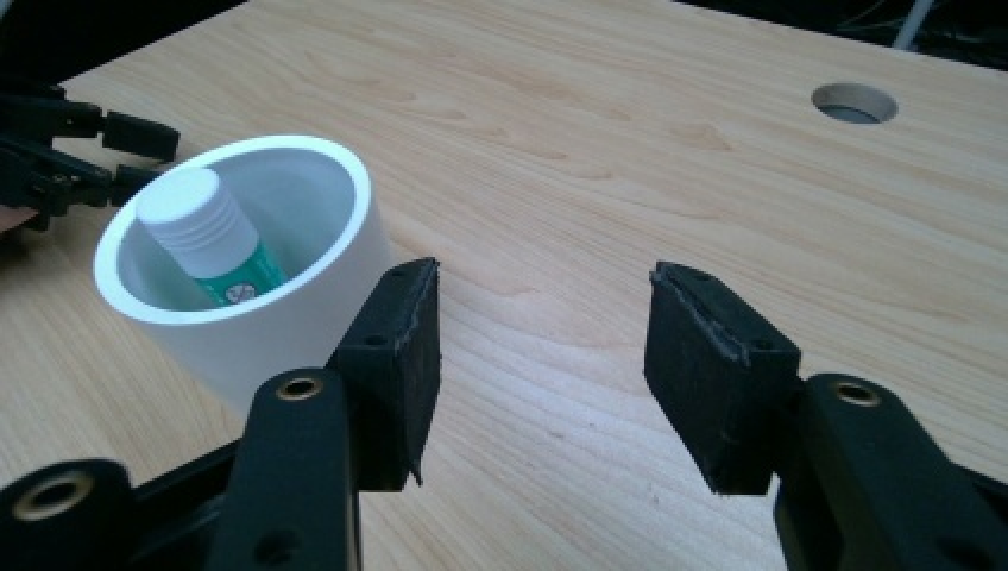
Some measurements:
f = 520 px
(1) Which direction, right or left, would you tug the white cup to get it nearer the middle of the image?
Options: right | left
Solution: right
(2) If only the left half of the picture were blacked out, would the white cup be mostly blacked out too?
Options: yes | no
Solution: yes
